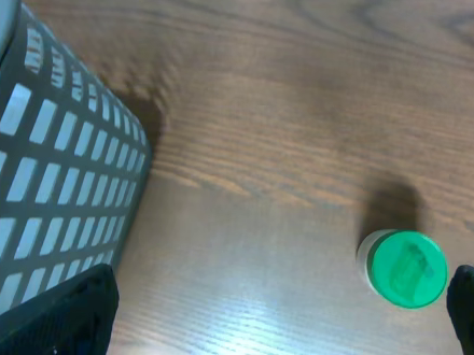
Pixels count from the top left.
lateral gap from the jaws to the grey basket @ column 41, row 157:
Left by 14.2cm.
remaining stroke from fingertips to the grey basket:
11.7cm.
